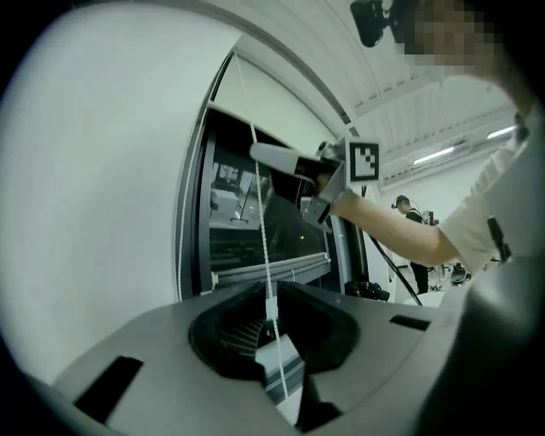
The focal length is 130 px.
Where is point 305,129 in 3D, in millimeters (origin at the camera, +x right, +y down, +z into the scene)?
(214, -563, 714)

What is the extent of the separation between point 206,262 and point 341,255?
0.675 metres

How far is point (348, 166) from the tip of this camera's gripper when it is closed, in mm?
148

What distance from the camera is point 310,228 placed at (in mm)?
641

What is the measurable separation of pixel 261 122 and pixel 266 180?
24.8cm

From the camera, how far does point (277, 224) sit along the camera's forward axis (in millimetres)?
523

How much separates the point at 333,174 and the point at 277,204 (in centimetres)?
39.5

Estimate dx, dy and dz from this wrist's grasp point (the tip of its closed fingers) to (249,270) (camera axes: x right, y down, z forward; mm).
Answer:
(-77, 115, 277)

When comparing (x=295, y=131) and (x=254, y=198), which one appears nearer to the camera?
(x=254, y=198)

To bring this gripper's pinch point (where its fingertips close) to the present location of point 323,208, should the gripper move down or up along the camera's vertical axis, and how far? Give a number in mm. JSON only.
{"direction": "up", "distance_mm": 68}

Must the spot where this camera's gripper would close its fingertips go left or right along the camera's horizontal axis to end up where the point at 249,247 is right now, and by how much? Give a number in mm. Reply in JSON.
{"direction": "left", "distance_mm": 81}

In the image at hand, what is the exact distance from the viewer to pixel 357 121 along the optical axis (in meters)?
1.142

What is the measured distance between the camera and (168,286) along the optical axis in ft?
0.754

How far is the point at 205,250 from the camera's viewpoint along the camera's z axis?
12.50 inches

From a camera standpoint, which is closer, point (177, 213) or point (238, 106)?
point (177, 213)

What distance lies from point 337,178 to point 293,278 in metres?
0.435

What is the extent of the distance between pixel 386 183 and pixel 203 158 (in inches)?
150.42

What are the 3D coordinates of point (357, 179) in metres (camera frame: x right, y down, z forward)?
(0.109, -0.049, 0.142)

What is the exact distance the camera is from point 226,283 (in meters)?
0.331

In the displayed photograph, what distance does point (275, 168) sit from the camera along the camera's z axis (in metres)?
0.169

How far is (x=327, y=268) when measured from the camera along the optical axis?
64.2 centimetres

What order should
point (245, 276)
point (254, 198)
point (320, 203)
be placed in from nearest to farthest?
point (320, 203)
point (245, 276)
point (254, 198)

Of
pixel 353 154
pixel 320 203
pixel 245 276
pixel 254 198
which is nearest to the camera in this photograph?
pixel 353 154

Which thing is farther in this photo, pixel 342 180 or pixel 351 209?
pixel 351 209

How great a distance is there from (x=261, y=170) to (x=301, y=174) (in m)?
0.400

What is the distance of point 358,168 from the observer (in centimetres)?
13.7

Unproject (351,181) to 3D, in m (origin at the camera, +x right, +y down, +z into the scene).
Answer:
(0.101, -0.046, 0.145)
